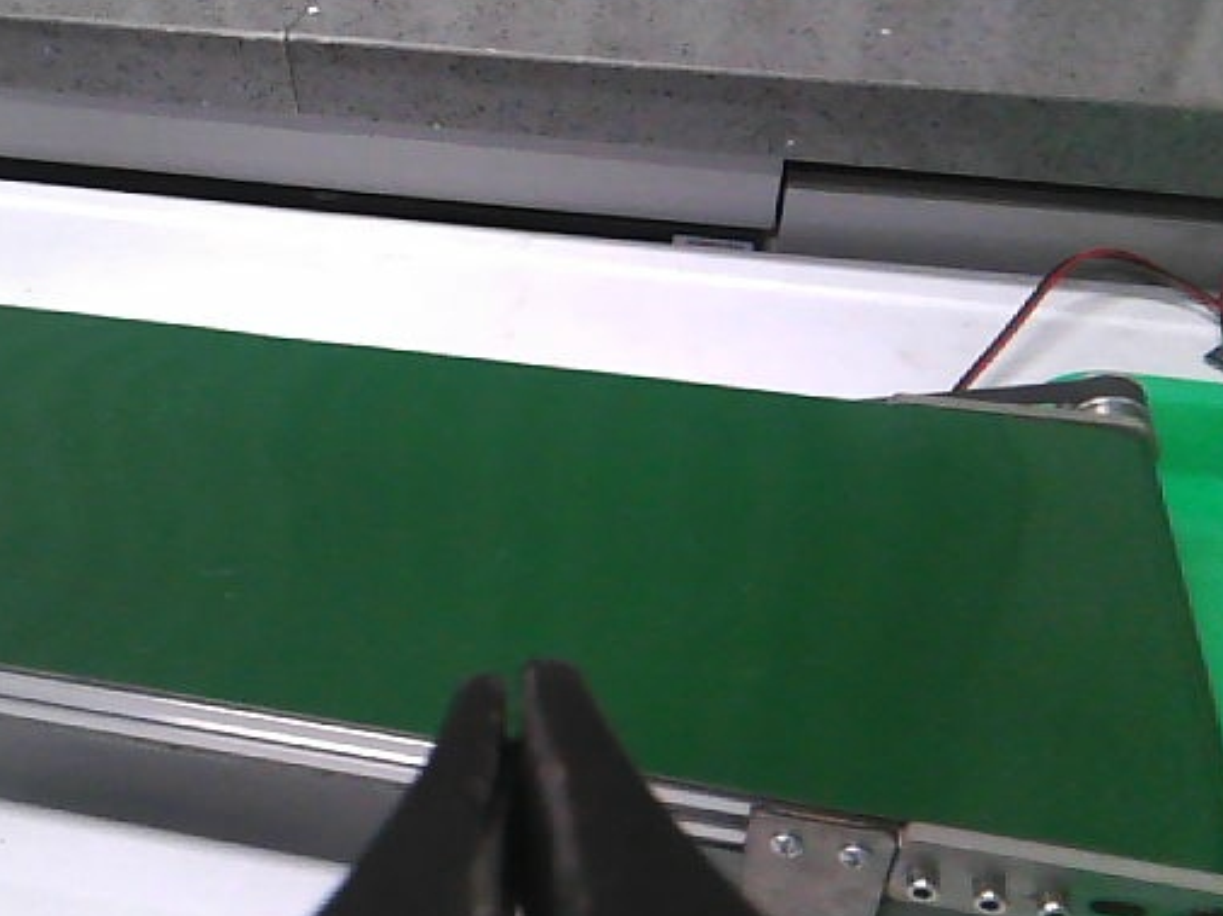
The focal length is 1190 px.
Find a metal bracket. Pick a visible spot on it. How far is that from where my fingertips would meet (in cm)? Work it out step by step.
Where the fingertips would meet: pixel (538, 765), depth ≈ 11.7 cm
Metal bracket: pixel (818, 866), depth ≈ 28.9 cm
Forward = object depth - fingertip depth = 28.9 - 11.7 = 17.2 cm
Right of the fingertips ≈ 7.2 cm
Down from the fingertips ≈ 7.1 cm
Distance = √(forward² + right² + down²) = √(17.2² + 7.2² + 7.1²) = 20.0 cm
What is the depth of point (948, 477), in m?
0.36
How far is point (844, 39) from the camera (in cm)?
51.9
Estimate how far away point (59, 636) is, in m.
0.33
